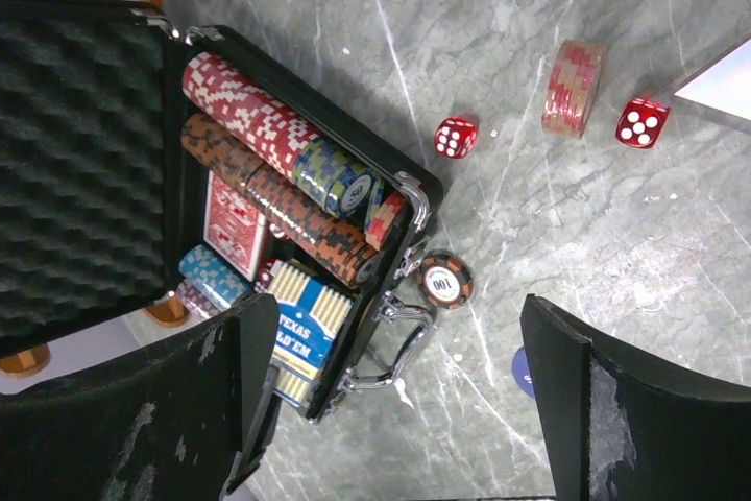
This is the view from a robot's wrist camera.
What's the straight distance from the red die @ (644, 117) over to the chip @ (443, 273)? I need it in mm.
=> About 156 mm
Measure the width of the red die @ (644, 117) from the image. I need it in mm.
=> About 17 mm
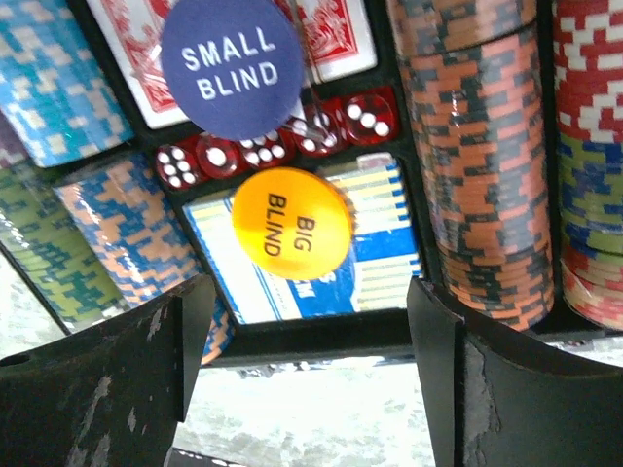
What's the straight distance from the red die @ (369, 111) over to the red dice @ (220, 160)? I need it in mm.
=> About 59 mm
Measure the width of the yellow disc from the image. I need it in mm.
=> About 48 mm
